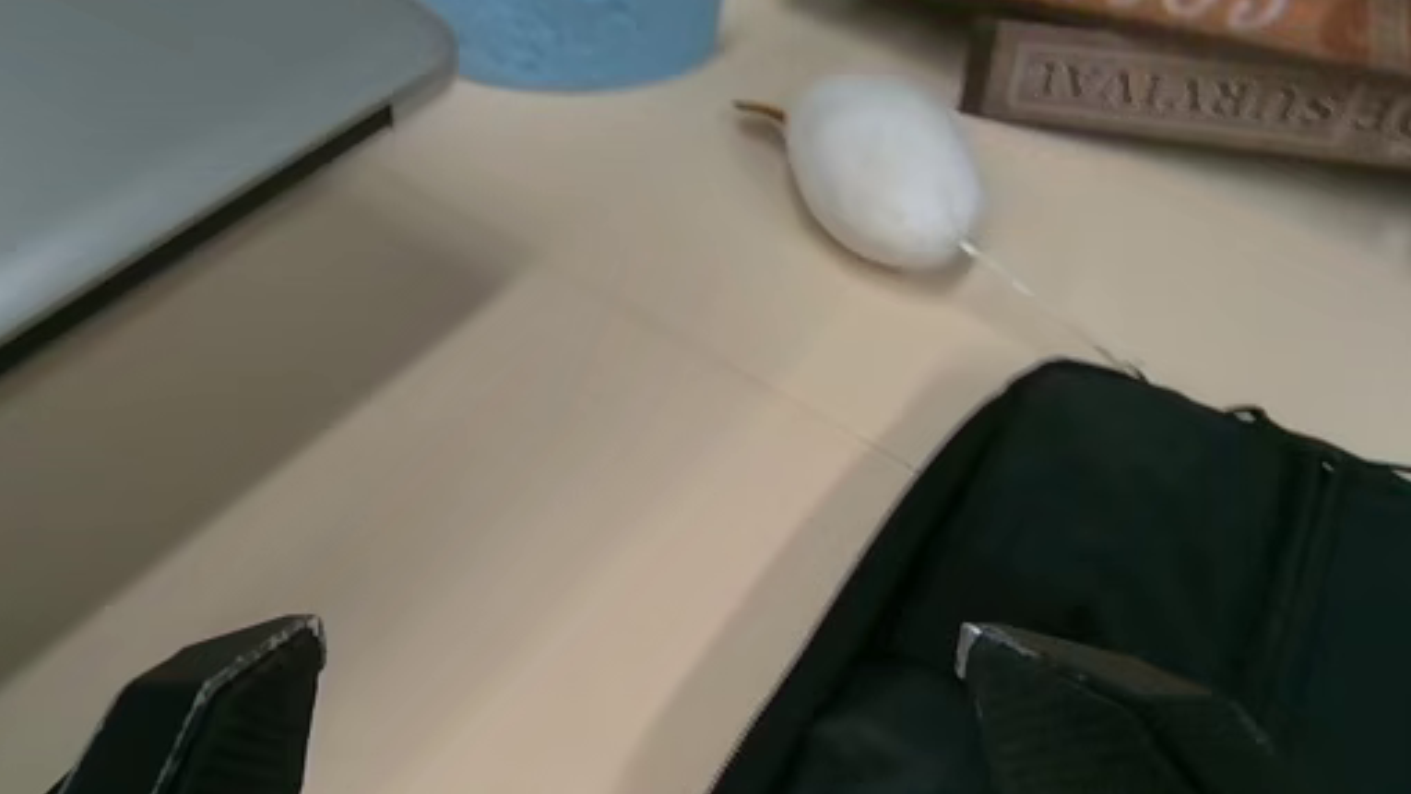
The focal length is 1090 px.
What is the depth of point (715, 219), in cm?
39.3
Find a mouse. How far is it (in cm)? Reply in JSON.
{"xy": [883, 161], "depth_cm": 37.4}
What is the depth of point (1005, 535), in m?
0.27
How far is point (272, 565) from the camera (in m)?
0.28
